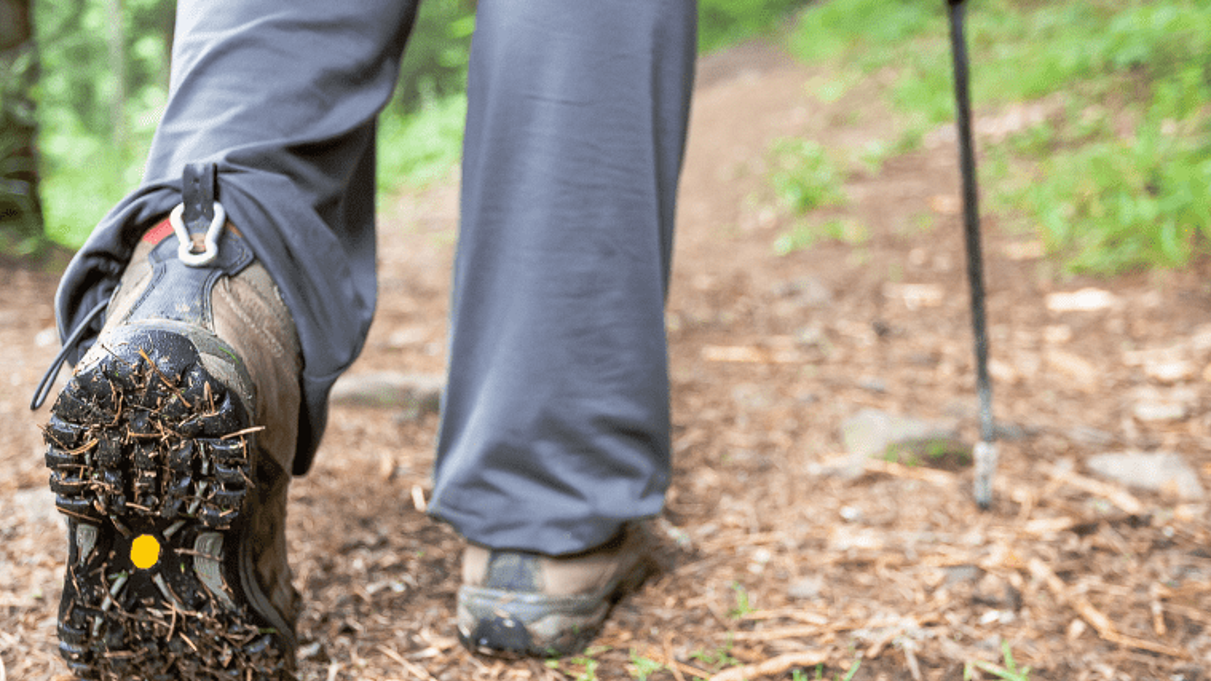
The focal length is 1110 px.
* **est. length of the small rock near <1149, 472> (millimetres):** 89
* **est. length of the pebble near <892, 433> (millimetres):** 97
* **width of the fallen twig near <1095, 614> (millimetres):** 9
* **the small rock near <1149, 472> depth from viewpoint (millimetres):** 853
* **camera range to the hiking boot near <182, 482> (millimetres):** 483
